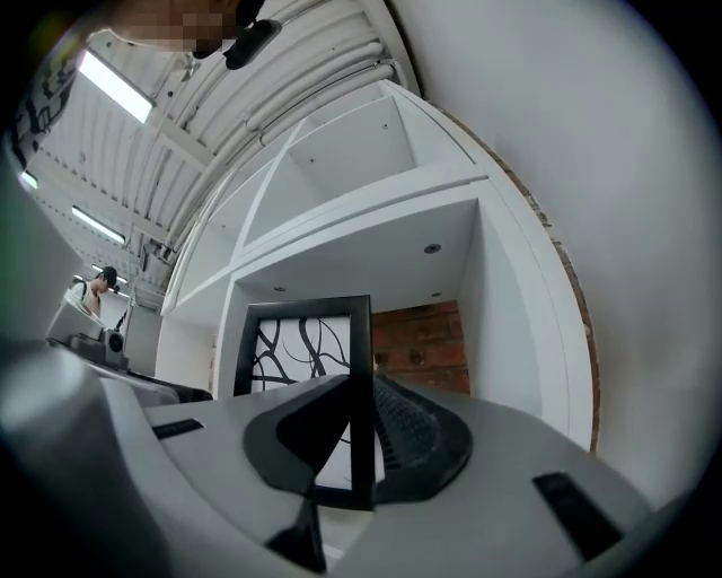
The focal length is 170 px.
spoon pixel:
Can't see any spoon.
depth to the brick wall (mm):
341
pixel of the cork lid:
No cork lid in this image.
